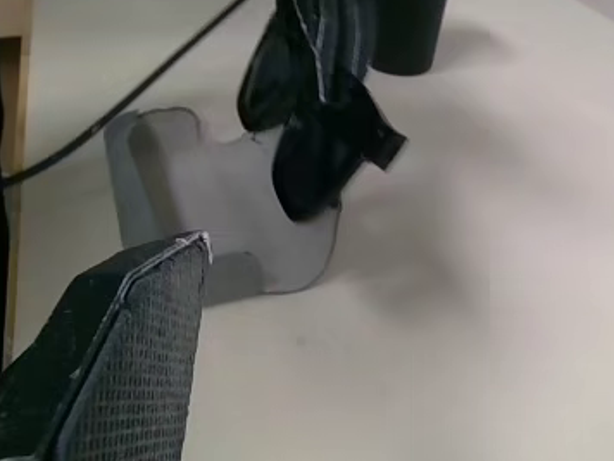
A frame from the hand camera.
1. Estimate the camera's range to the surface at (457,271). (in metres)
0.355 metres from the camera.
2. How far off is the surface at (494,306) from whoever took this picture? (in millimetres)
Somewhere near 335 millimetres.
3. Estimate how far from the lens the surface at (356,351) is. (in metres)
0.310 metres, roughly.
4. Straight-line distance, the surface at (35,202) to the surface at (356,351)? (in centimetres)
roughly 20.1 centimetres
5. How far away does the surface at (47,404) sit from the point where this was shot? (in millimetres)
Roughly 64 millimetres from the viewpoint.
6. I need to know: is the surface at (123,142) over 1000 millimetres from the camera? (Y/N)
N.
